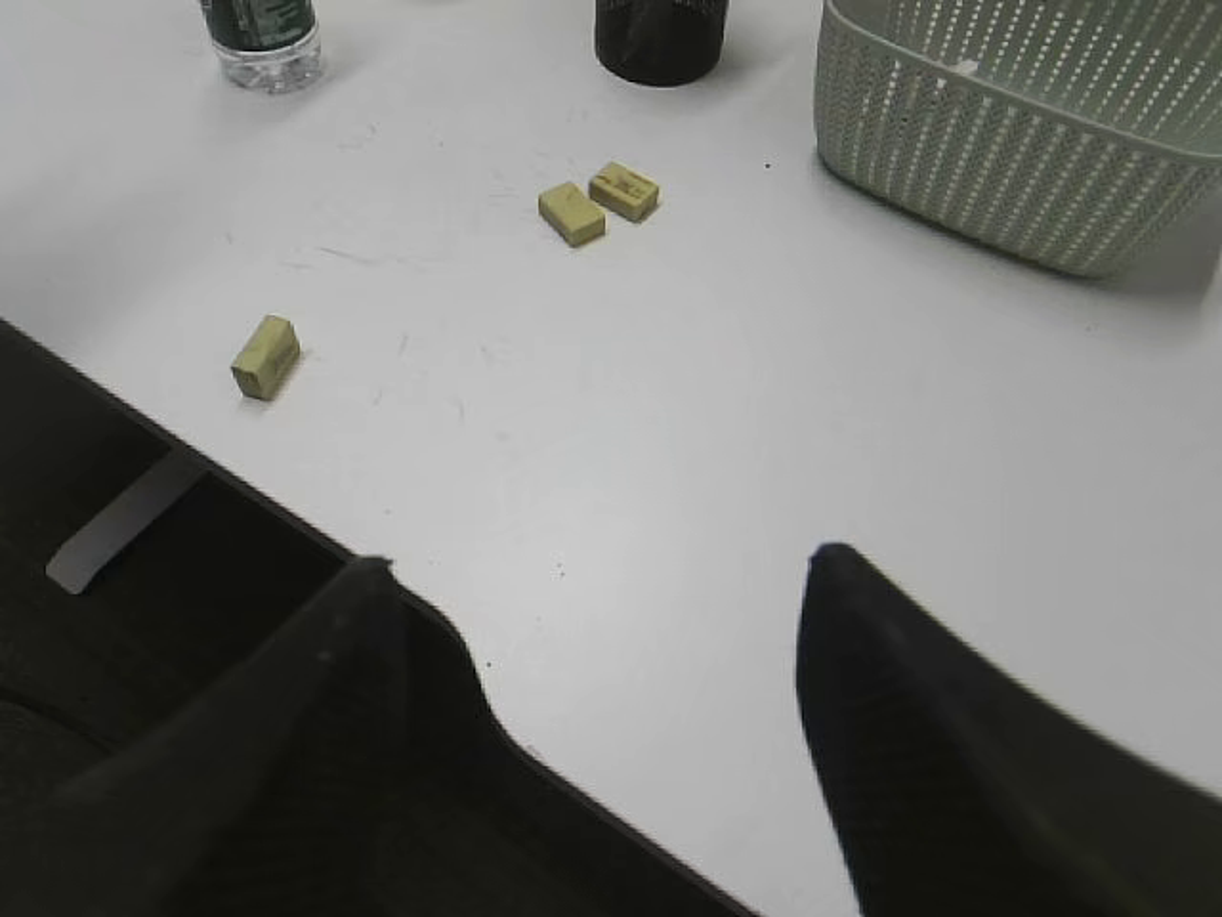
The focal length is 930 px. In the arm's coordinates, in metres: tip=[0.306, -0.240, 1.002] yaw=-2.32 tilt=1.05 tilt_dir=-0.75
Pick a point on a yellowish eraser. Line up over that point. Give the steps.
Yellowish eraser: pixel (270, 354)
Spot straight below the gripper: (602, 910)
Gap right in the image ≈ -0.139 m
Gap up in the image ≈ 0.214 m
Image right, in the arm's axes = (cos(yaw), sin(yaw)) = (cos(-2.32), sin(-2.32)) = (-0.681, -0.732)
Image up, in the arm's axes = (-sin(yaw), cos(yaw)) = (0.732, -0.681)
Move = gap right · image right + gap up · image up = -0.139 · (-0.681, -0.732) + 0.214 · (0.732, -0.681) = (0.251, -0.044) m
Target = tip + move = (0.306, -0.240) + (0.251, -0.044) = (0.557, -0.284) m
Distance to move = √(0.251² + (-0.044)²) = 0.255 m
Lined up before the move (within 0.02 m)? 0.255 ≥ 0.02, so no
